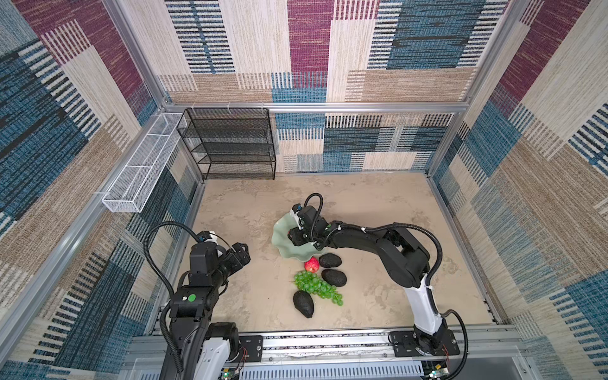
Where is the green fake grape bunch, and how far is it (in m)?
(305, 280), 0.860 m
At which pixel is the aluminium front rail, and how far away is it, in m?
(360, 355), 0.739 m
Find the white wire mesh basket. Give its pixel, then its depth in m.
(130, 191), 0.716 m
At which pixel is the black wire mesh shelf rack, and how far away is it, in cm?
(229, 143), 112.7 cm
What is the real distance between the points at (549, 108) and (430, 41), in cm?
40.3
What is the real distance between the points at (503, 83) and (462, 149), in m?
0.29
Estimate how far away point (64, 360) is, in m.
0.56
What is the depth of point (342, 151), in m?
1.18
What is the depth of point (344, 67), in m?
0.87
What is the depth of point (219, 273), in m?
0.61
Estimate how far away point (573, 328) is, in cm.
60.9
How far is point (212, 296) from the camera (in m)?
0.53
